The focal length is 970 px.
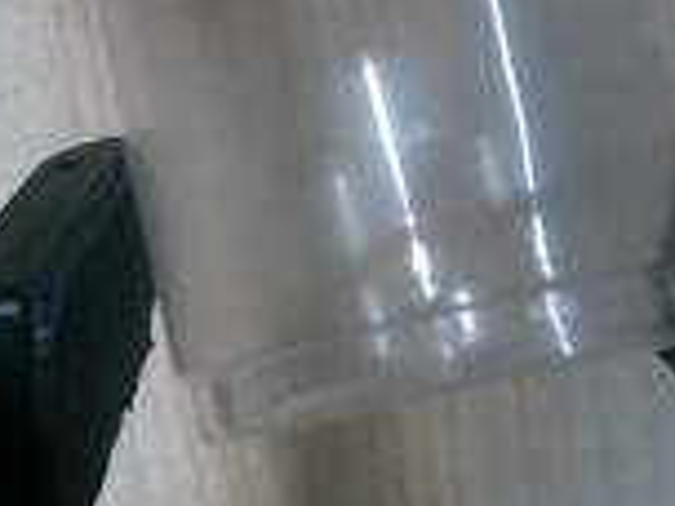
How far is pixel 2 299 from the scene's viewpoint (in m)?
0.070

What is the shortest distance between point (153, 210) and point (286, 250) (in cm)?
1.2

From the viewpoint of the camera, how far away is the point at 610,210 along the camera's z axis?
0.075 metres

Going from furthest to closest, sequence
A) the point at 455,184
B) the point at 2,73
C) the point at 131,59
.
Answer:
the point at 2,73
the point at 131,59
the point at 455,184

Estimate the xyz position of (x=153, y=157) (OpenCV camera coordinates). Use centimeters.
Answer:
(-1.6, -0.8, 8.1)

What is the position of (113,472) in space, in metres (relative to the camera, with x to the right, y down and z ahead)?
(-0.037, 0.036, 0.160)

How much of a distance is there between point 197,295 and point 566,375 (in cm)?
9.4

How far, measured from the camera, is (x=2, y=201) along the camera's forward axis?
15.7 cm

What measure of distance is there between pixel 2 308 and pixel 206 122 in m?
0.029

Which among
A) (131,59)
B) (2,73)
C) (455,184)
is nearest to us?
(455,184)

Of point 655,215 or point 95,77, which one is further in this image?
point 95,77

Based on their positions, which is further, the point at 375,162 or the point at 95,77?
the point at 95,77

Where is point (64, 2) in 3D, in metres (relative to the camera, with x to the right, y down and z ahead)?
(-0.046, -0.042, 0.158)

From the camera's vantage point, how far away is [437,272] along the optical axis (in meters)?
0.085

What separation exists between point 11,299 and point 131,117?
0.020 meters

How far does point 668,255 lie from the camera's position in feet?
0.242

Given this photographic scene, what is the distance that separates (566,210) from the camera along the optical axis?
7.6cm

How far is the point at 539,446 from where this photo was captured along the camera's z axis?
0.168 meters

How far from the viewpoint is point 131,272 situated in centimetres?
9.5

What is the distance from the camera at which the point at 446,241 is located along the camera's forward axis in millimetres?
77

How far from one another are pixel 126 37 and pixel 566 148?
0.157ft

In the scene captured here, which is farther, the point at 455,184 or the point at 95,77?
the point at 95,77
